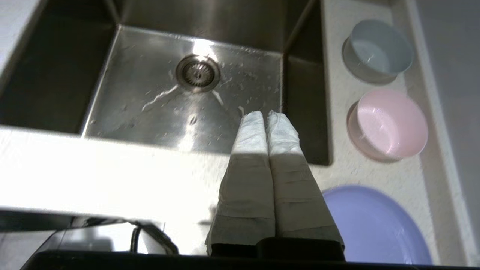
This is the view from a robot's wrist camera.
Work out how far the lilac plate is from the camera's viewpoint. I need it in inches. 14.0 in
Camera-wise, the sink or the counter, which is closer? the counter
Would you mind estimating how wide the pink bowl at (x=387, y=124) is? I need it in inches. 5.1 in
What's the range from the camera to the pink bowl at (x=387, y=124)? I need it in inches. 16.9 in
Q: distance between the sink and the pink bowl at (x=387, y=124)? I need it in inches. 20.9 in
